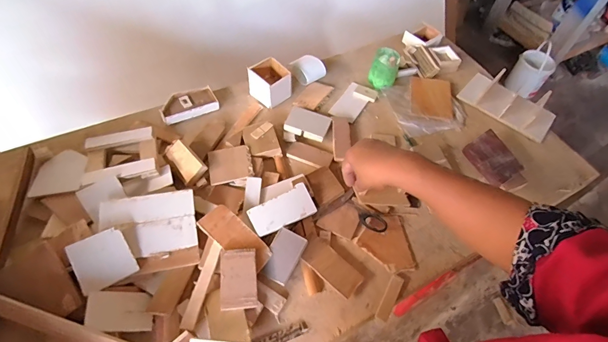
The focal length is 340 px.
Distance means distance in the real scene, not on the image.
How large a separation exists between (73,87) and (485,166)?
1054mm

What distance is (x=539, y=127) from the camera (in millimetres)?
756

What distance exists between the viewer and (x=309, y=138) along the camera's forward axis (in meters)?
0.672

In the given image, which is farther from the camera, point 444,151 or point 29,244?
point 444,151

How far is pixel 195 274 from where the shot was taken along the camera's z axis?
500 millimetres

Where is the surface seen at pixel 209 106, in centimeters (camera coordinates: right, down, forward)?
(-18.9, -12.9, 70.3)

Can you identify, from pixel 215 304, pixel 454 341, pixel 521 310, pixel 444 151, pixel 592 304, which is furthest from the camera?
pixel 454 341

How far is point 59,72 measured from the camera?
3.159 ft

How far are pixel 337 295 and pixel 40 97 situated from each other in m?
0.914

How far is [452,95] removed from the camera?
0.818 metres

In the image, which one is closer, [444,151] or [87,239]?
[87,239]

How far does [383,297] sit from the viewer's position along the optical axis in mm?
504

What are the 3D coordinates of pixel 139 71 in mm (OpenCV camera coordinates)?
(-499, -304, 1075)

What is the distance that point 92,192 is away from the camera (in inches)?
21.47

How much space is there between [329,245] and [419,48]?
59.4cm

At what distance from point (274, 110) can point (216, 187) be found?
0.221 metres

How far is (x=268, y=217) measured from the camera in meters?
0.541

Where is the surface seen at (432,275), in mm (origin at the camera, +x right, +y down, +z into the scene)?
(204, 166, 535)

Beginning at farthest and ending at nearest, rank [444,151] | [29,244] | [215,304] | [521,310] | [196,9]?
[196,9] → [444,151] → [29,244] → [215,304] → [521,310]

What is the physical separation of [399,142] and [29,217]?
0.654 m

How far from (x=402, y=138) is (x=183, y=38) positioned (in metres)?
0.827

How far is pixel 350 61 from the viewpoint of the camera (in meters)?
0.853
